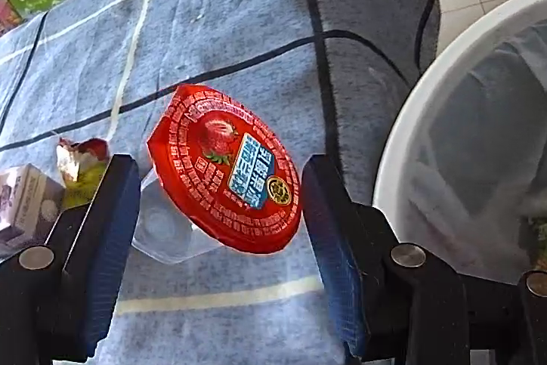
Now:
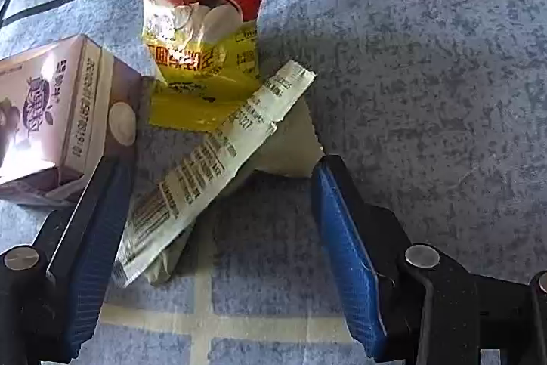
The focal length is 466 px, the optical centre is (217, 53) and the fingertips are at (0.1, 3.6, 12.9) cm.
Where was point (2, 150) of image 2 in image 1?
out of view
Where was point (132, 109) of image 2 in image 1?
[55, 203]
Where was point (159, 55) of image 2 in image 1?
[65, 176]
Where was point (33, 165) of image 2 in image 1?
[1, 226]
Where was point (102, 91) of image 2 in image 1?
[38, 193]
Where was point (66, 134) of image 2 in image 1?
[16, 214]
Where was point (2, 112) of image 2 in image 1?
out of view
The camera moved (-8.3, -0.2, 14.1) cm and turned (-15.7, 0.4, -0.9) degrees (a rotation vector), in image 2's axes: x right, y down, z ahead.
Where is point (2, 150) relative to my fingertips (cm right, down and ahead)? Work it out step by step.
In image 1: out of view, so can't triangulate
Depth by eye ≈ 15.8 cm
Right of the camera ≈ -8.0 cm
Down from the camera ≈ 3.6 cm
Offset = (right, down, depth) - fingertips = (-8.0, 3.6, 15.8) - (0.1, 3.6, 12.9) = (-8.1, 0.0, 2.9) cm
Between the fingers? no
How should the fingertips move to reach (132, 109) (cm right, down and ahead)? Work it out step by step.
In image 1: (55, 203)
Lens distortion: too large to triangulate
Depth by eye ≈ 16.9 cm
Right of the camera = (x - centre x) × depth / focal length = (132 - 217) × 16.9 / 466 = -3.1 cm
Down from the camera = (y - centre y) × depth / focal length = (109 - 53) × 16.9 / 466 = 2.0 cm
Offset = (right, down, depth) - fingertips = (-3.1, 2.0, 16.9) - (0.1, 3.6, 12.9) = (-3.2, -1.6, 4.0) cm
Between the fingers? no
